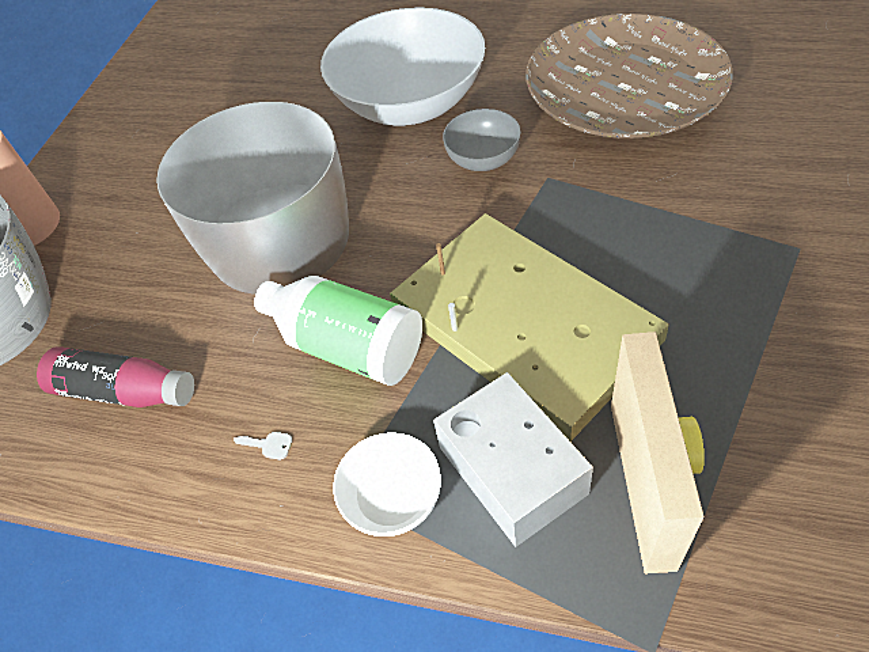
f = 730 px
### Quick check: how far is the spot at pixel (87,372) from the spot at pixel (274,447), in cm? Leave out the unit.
18

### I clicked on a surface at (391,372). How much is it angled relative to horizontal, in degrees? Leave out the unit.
90

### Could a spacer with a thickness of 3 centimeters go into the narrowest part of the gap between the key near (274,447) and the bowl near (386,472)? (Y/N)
Y

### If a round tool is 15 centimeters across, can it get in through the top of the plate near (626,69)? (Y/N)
Y

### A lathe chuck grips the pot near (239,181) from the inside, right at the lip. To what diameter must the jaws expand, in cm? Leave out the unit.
16

